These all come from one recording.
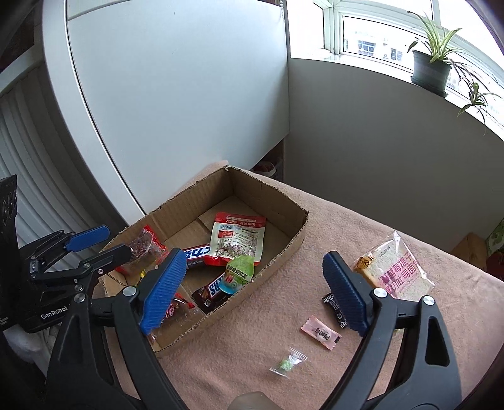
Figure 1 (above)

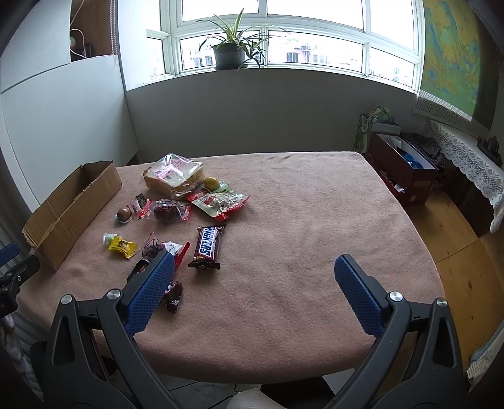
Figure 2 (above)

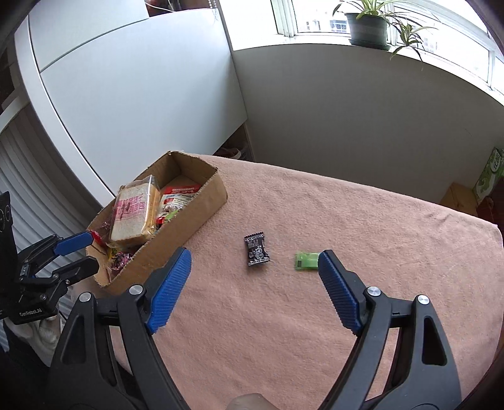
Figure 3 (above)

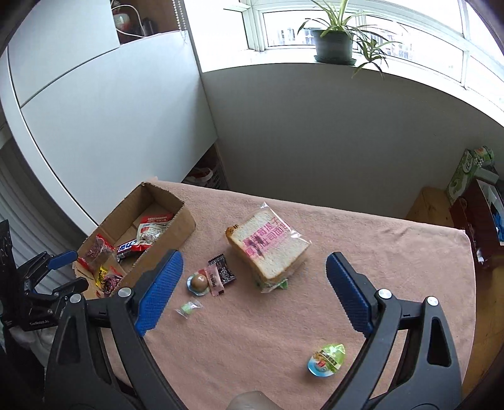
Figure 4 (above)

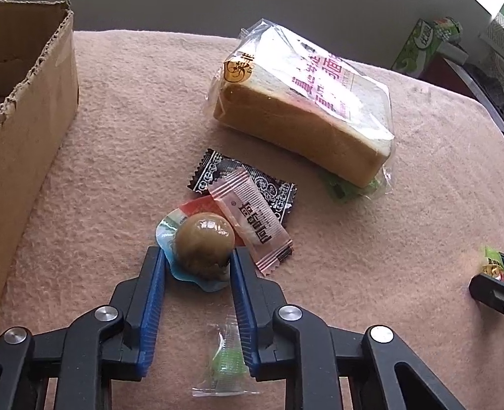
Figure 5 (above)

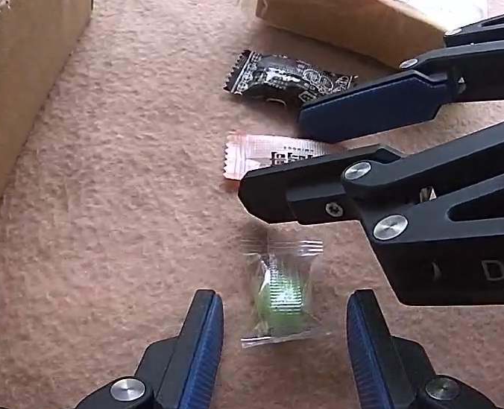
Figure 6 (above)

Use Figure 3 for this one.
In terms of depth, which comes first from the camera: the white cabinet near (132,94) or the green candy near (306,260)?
green candy
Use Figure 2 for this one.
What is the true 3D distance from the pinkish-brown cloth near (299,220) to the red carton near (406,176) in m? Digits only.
0.564
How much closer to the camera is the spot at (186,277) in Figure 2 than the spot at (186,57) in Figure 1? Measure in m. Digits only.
0.060
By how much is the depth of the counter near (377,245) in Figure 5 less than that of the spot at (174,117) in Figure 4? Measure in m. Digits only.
0.413
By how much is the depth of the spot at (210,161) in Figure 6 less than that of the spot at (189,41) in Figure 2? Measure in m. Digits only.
0.920
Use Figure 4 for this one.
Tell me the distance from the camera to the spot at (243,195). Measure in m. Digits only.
0.392
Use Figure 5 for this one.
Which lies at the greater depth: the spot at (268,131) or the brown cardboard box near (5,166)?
spot at (268,131)
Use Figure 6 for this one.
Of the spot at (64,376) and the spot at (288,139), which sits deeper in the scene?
spot at (288,139)
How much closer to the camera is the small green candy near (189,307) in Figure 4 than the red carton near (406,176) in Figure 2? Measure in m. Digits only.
0.288
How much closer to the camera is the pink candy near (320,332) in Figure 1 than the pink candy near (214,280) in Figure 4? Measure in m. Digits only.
0.093
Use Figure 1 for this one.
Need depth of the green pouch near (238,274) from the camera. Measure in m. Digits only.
0.199
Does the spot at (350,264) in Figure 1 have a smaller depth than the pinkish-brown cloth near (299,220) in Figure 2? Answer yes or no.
yes
